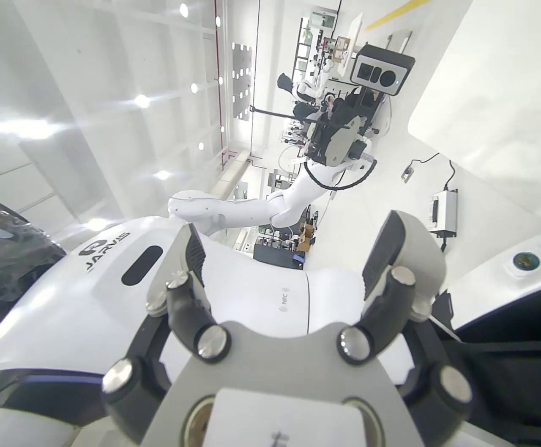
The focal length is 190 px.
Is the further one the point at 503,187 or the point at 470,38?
the point at 470,38

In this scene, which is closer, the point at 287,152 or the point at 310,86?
the point at 310,86

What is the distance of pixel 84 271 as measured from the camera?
25.1cm

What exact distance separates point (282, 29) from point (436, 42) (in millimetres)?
5561

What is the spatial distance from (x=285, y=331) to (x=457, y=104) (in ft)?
1.894

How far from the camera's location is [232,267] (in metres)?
0.335

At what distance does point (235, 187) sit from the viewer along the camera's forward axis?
22.462 feet

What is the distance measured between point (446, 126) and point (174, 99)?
6122 mm

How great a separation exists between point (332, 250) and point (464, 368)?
9.046 feet

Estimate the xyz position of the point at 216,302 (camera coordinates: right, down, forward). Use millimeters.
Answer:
(-105, 138, 278)

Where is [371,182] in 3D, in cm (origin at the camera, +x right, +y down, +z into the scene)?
(103.7, -32.4, 230.1)

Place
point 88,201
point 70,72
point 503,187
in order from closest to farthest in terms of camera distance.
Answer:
1. point 503,187
2. point 70,72
3. point 88,201

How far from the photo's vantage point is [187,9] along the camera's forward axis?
4515 millimetres

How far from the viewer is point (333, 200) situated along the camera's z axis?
3.736 m

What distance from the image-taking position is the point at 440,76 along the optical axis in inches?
19.33

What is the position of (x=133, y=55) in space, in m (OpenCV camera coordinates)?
(-3.105, -3.110, 3.821)

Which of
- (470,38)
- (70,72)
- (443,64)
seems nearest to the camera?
(470,38)

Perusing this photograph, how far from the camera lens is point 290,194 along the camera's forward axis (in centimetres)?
53.6

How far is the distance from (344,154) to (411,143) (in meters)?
1.849

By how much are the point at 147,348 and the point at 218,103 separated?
7611 mm

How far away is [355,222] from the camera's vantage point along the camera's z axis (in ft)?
8.261

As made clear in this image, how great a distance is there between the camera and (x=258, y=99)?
6.680 meters

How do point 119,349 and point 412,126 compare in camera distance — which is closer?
point 119,349
